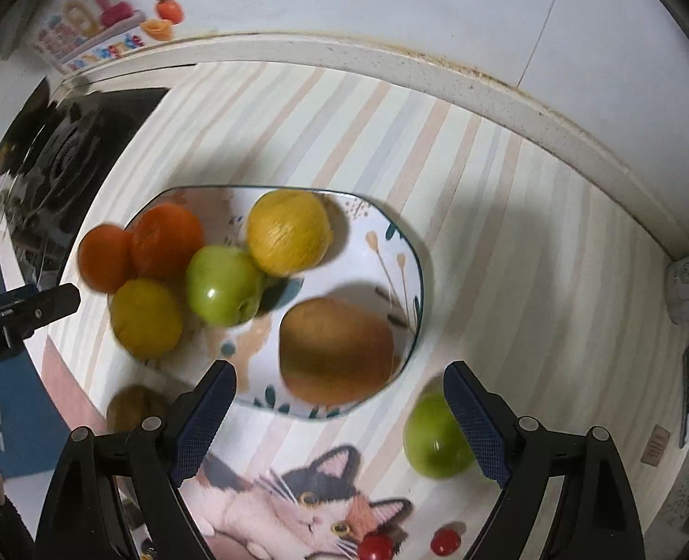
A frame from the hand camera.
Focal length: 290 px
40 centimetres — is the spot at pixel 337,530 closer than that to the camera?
Yes.
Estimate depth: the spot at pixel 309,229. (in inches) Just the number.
6.7
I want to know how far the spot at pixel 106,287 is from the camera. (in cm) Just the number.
17.9
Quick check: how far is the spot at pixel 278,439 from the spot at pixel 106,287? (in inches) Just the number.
7.5
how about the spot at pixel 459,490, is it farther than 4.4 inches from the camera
Yes.
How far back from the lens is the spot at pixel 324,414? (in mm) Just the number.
172
